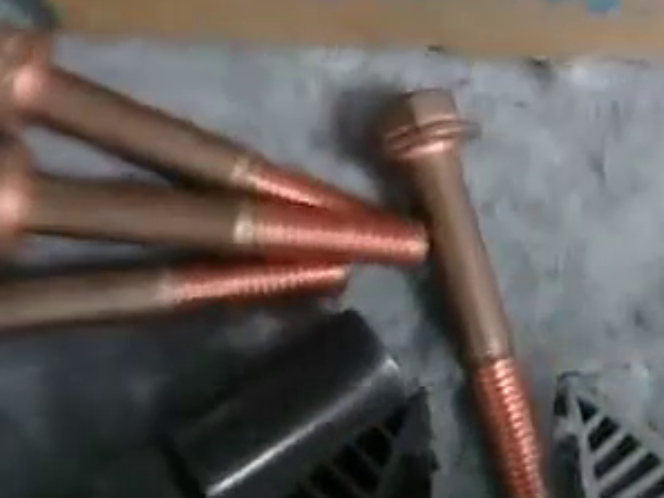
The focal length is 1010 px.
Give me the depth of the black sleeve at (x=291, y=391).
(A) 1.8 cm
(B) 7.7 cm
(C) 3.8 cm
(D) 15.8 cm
(D)
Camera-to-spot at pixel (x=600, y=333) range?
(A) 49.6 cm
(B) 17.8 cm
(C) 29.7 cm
(B)
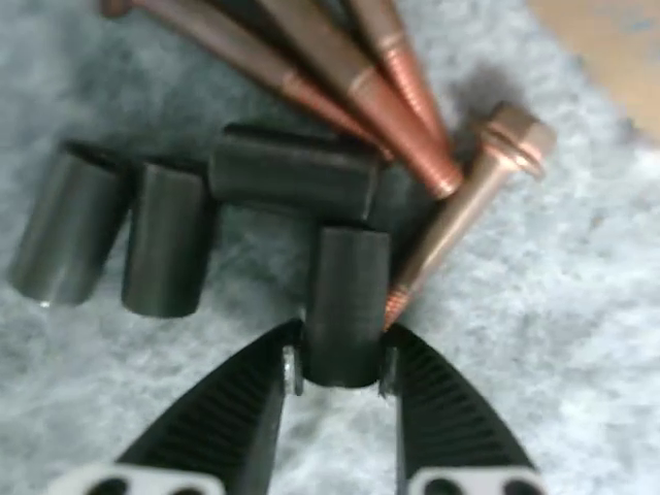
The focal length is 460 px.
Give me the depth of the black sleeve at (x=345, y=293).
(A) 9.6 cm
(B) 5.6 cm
(A)
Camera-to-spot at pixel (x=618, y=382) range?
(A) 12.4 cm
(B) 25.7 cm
(A)
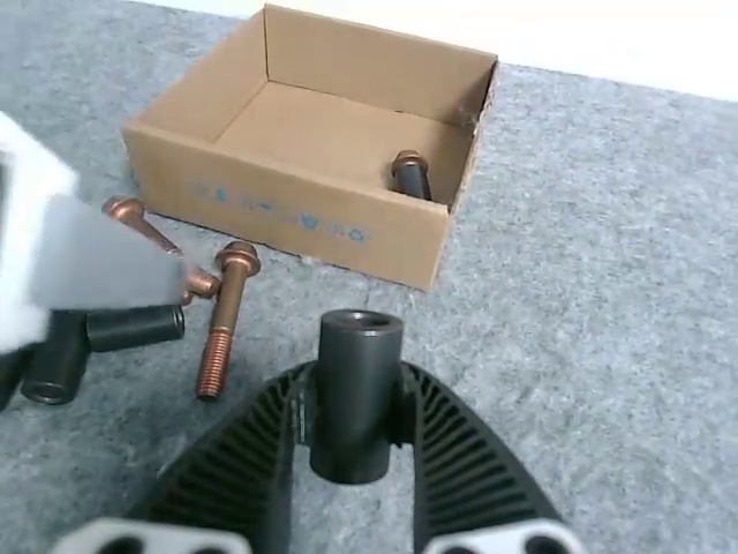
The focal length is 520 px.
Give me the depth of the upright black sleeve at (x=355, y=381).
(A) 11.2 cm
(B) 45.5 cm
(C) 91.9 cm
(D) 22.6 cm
(A)
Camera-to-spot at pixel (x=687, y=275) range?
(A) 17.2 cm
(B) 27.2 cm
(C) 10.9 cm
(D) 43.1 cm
(B)
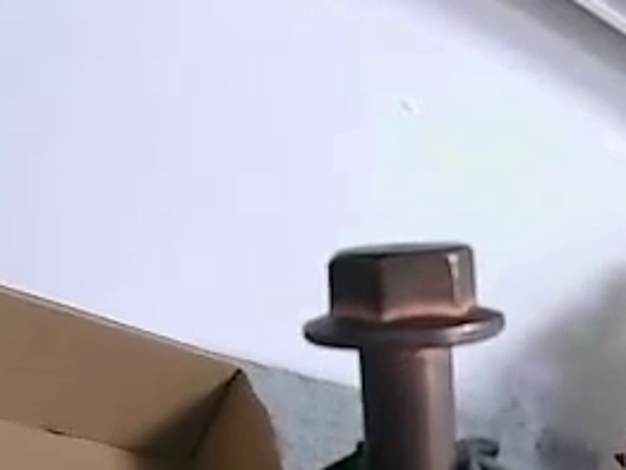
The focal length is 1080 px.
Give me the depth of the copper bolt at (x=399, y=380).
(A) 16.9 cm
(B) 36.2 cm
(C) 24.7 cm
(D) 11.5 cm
(D)
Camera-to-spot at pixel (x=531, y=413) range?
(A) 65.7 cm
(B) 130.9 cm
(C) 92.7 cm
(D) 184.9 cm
(A)
